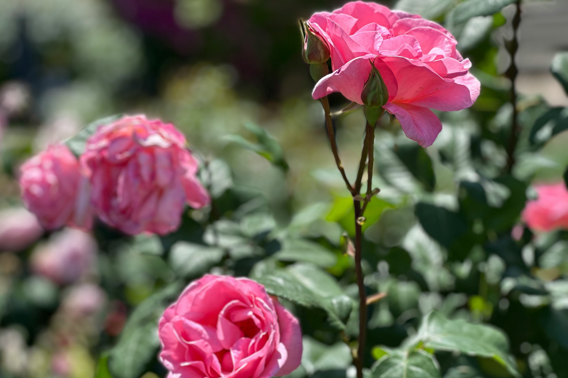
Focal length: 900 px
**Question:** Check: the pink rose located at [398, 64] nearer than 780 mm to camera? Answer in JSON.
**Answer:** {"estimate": true}

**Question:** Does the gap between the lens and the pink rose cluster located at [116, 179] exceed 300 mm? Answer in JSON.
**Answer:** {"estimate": true}

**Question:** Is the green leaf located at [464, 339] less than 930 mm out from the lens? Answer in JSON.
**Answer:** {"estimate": true}

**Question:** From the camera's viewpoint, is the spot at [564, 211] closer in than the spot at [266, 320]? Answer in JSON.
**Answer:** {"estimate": false}

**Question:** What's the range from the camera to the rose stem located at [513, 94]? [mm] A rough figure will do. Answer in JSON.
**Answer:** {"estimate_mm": 664}

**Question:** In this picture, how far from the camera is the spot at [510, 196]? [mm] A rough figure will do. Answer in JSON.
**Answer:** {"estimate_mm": 635}

